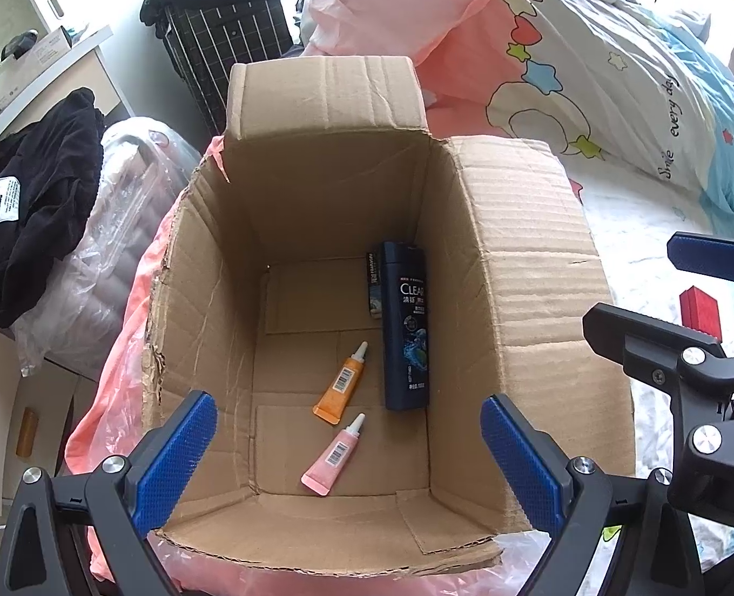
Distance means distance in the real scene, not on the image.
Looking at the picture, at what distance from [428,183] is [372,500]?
0.839 feet

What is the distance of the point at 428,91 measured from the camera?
43.3 cm

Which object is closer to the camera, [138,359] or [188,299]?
[188,299]

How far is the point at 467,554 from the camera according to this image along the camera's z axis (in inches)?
3.98

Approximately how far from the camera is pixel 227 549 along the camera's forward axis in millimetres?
110

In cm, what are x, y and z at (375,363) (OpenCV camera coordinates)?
(0.8, 5.7, 28.8)

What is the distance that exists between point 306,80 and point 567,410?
263 mm

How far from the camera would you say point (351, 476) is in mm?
246

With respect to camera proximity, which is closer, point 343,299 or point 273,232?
point 273,232

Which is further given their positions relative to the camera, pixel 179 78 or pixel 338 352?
pixel 179 78

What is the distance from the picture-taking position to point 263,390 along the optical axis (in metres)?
0.278

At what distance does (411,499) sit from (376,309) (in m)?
0.166

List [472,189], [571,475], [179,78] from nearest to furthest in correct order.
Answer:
[571,475] < [472,189] < [179,78]

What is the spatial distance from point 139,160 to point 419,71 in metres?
0.404

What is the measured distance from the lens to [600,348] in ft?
0.306

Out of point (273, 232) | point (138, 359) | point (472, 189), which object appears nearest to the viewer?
point (472, 189)

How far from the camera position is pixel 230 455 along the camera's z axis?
0.223 meters

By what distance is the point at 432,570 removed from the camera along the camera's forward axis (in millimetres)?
96

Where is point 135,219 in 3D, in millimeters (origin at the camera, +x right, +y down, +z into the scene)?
(-286, -99, 331)

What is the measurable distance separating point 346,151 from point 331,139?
0.050 feet

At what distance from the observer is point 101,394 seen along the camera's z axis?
20.5 cm

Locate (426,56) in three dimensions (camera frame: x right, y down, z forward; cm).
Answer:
(8.2, -31.3, 34.5)

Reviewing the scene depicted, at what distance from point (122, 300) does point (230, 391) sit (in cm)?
21.4
